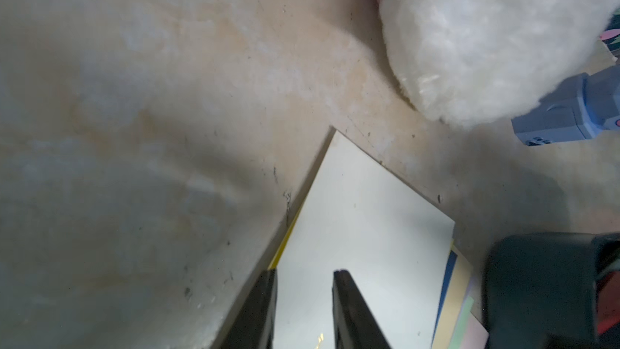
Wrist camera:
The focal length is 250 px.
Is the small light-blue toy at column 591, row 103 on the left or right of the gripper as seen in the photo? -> right
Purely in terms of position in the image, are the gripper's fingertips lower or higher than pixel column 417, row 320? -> higher
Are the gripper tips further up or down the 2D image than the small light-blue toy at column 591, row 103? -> down
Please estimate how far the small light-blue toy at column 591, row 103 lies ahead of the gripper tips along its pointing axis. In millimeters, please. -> 150 mm
